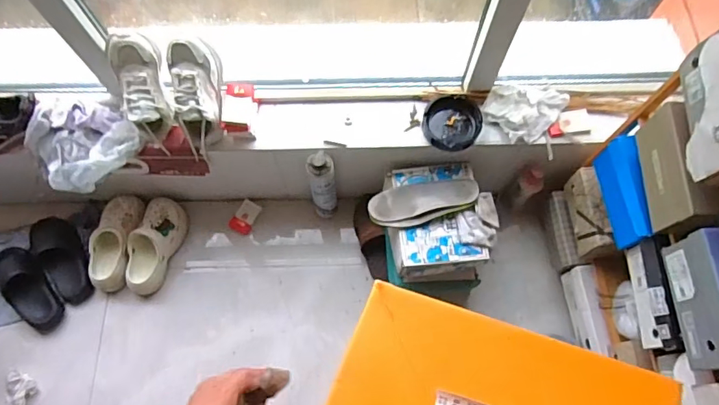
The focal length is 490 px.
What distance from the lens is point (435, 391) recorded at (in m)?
0.449

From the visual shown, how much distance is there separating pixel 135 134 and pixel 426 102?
2.265 ft

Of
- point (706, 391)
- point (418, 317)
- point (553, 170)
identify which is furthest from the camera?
point (553, 170)

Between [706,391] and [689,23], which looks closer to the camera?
[706,391]

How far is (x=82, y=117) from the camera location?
3.689 ft

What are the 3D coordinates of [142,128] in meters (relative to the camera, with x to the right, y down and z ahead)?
(-0.484, -0.164, 1.097)

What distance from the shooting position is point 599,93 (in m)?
1.194

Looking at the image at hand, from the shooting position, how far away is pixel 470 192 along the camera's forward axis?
1178mm

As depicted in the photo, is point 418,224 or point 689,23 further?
point 689,23

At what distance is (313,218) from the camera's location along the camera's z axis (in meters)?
1.412

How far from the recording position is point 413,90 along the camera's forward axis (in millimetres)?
1205

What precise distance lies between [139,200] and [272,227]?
1.213 feet

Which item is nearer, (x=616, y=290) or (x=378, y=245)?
(x=616, y=290)

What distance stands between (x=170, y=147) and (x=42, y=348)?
633mm

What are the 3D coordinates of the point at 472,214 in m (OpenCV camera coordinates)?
(0.270, 0.029, 1.172)

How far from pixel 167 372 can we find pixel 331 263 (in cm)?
50.8

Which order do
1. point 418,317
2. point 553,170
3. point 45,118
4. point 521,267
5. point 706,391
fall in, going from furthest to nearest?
point 521,267, point 553,170, point 45,118, point 706,391, point 418,317

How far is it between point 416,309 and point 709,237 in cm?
55.0

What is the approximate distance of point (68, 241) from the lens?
1.349 metres

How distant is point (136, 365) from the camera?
127.8 centimetres

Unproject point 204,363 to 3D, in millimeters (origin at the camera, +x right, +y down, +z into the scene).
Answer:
(-401, 418, 1276)

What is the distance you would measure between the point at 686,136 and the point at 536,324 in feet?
2.115

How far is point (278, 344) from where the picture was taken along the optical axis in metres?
1.277
